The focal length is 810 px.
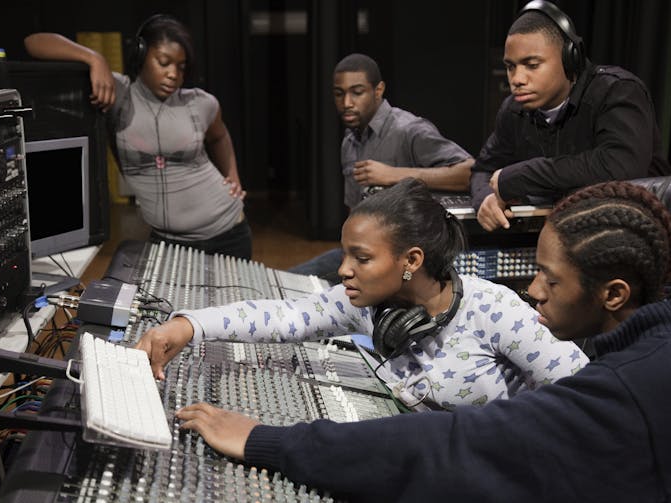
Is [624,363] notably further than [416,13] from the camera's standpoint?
No

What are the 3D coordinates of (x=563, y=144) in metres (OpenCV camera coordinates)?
(0.66, -0.31, 2.32)

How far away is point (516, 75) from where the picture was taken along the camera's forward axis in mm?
2307

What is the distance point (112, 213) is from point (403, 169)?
4711 millimetres

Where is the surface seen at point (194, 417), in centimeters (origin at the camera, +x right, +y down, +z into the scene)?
(-21, 25, 120)

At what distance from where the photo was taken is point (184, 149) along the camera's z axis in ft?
8.98

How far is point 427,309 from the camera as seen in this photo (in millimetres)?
1585

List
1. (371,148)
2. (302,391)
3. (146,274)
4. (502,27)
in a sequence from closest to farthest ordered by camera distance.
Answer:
(302,391) < (146,274) < (371,148) < (502,27)

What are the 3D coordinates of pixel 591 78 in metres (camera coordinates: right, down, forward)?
(0.72, -0.49, 2.27)

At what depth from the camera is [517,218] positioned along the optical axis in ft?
7.31

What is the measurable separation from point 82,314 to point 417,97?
4.60m

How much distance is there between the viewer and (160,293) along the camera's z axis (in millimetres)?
1870

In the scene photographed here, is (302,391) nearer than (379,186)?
Yes

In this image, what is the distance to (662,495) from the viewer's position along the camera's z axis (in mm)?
998

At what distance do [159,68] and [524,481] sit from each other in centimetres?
201

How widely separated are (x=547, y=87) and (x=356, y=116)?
0.96 m

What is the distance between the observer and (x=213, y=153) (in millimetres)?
3133

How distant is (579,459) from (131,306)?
989 millimetres

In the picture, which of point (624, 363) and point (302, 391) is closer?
point (624, 363)

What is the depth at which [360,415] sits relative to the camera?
53.5 inches

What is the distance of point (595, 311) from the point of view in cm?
116

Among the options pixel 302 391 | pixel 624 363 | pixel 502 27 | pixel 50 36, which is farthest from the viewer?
pixel 502 27

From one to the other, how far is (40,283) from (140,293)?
0.48m
